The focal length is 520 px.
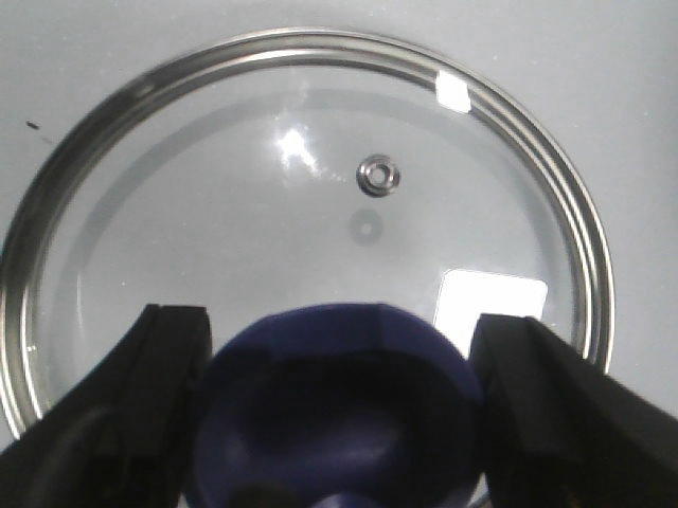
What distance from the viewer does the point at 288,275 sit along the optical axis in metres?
0.160

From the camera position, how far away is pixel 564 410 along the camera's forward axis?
0.084 m

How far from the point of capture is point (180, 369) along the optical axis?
88mm

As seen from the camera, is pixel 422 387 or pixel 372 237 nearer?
pixel 422 387

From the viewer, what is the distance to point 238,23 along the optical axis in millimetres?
145

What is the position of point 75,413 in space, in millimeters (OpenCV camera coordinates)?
(-39, 27, 77)

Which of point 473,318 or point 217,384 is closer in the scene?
point 217,384

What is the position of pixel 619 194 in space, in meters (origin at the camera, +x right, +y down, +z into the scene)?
(0.087, -0.011, 0.162)

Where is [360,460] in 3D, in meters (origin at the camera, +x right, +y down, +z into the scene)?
(0.004, 0.042, 0.096)

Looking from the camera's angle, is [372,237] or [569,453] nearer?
[569,453]

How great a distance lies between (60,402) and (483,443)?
0.232 ft

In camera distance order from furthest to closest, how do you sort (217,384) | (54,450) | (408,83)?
1. (408,83)
2. (217,384)
3. (54,450)

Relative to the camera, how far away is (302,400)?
0.312 ft

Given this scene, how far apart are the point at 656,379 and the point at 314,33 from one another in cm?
15.6

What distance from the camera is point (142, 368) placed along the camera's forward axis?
88mm

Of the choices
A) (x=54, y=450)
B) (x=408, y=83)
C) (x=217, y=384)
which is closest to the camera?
(x=54, y=450)

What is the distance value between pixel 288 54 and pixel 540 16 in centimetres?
7.4

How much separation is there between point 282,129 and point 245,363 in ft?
0.259

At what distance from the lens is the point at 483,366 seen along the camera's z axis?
3.93 inches

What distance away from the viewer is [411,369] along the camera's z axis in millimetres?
95

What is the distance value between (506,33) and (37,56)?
5.20 inches

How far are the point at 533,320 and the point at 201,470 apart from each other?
0.068 m

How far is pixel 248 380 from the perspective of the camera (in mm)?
93
